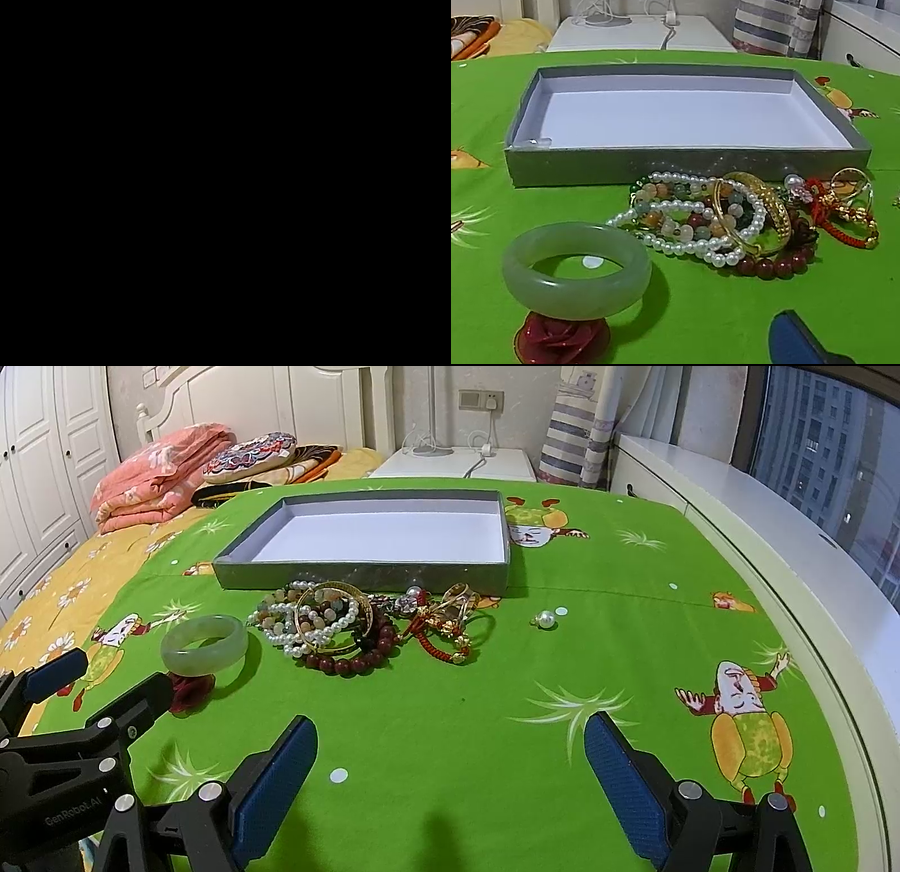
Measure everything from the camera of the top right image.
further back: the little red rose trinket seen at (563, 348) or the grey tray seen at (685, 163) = grey tray
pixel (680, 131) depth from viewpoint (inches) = 14.0
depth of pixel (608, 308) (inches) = 7.0
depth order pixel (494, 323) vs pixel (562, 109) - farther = pixel (562, 109)
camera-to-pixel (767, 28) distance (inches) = 42.6
